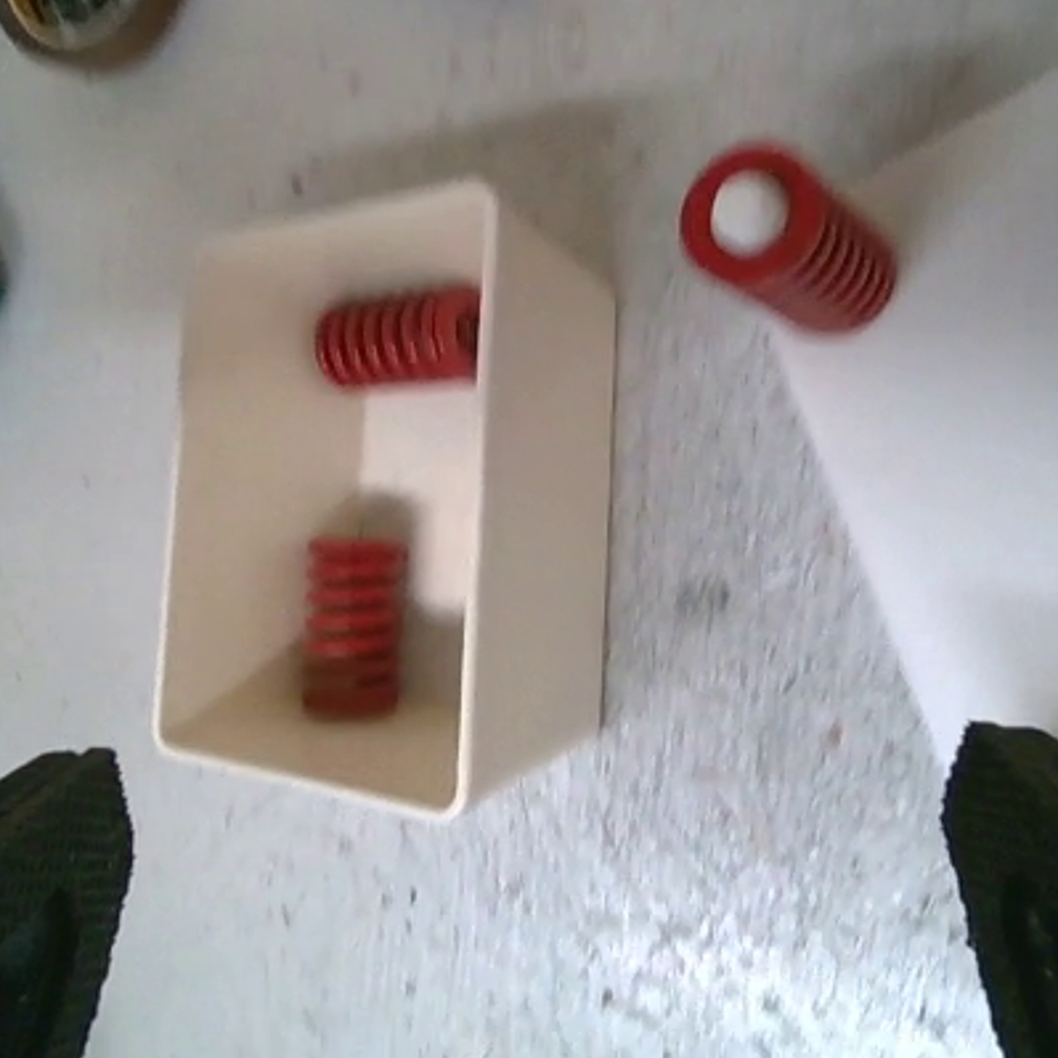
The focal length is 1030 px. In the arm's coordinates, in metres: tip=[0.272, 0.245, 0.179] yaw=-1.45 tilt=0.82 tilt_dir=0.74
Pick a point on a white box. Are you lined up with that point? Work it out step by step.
White box: pixel (489, 470)
Where the gripper would land if it went straight down: (908, 679)
Gap right in the image ≈ -0.075 m
Gap up in the image ≈ 0.046 m
Image right, in the arm's axes = (cos(yaw), sin(yaw)) = (cos(-1.45), sin(-1.45)) = (0.121, -0.993)
Image up, in the arm's axes = (-sin(yaw), cos(yaw)) = (0.993, 0.121)
Move = gap right × image right + gap up × image up = -0.075 × (0.121, -0.993) + 0.046 × (0.993, 0.121) = (0.037, 0.080) m
Goal = tip + move = (0.272, 0.245) + (0.037, 0.080) = (0.309, 0.325) m
Length of the move = √(0.037² + 0.080²) = 0.088 m
Lined up (within 0.02 m)? 0.088 ≥ 0.02, so no
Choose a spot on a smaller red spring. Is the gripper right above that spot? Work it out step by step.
Smaller red spring: pixel (417, 338)
Where the gripper would land if it went straight down: (908, 679)
Gap right in the image ≈ -0.127 m
Gap up in the image ≈ 0.093 m
Image right, in the arm's axes = (cos(yaw), sin(yaw)) = (cos(-1.45), sin(-1.45)) = (0.121, -0.993)
Image up, in the arm's axes = (-sin(yaw), cos(yaw)) = (0.993, 0.121)
Move = gap right × image right + gap up × image up = -0.127 × (0.121, -0.993) + 0.093 × (0.993, 0.121) = (0.077, 0.137) m
Goal = tip + move = (0.272, 0.245) + (0.077, 0.137) = (0.349, 0.382) m
Length of the move = √(0.077² + 0.137²) = 0.157 m
Lined up (within 0.02 m)? 0.157 ≥ 0.02, so no
